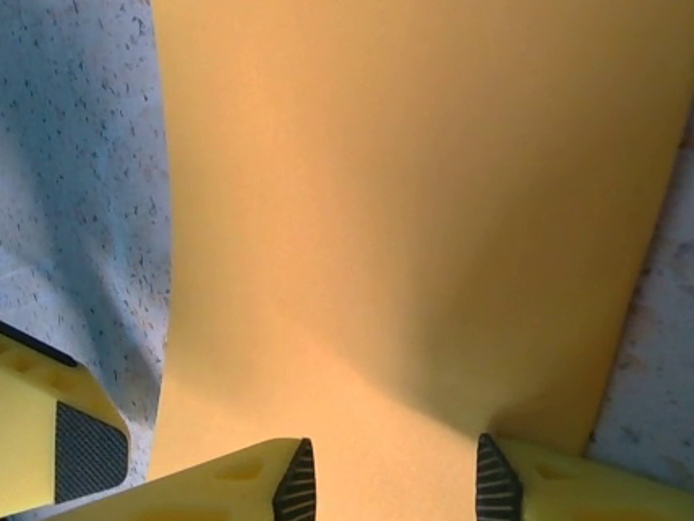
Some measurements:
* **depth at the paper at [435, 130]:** 0.084 m
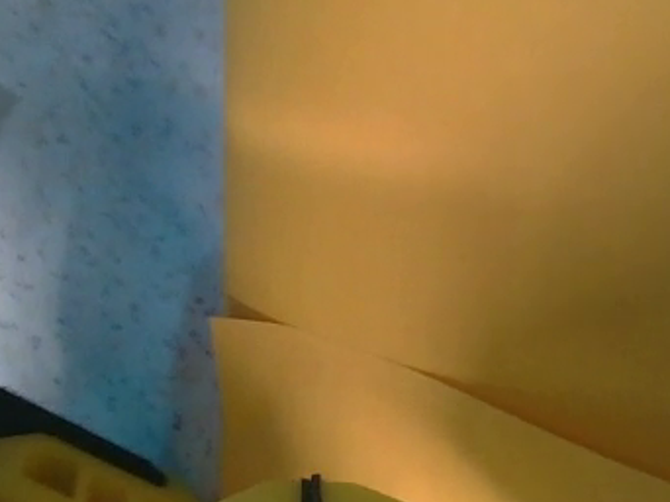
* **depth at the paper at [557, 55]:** 0.096 m
